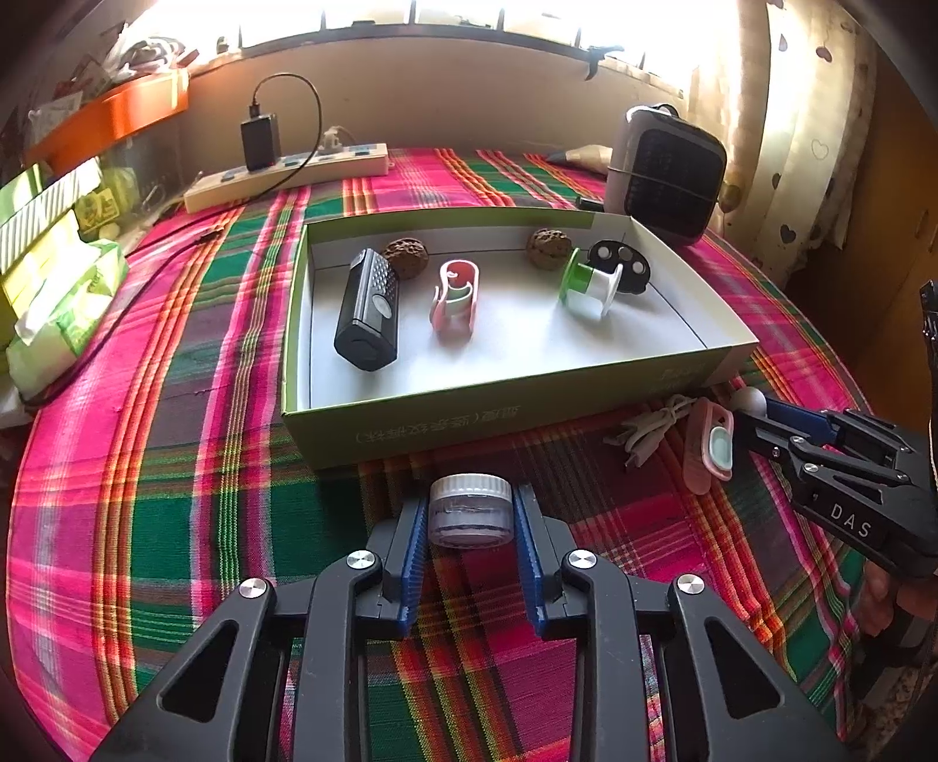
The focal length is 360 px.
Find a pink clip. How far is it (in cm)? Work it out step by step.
Position in the image: (454, 297)
Edges: (434, 293), (476, 298)
Size in pixels = √((476 - 434)² + (298 - 293)²) = 42 px
True size ≈ 2.1 cm
Distance from the camera = focal length · true size / size in pixels = 360 · 2.1 / 42 = 18.0 cm
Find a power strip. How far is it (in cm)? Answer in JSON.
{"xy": [235, 183], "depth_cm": 28.9}
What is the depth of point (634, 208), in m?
0.279
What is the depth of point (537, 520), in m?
0.094
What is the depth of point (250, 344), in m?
0.165
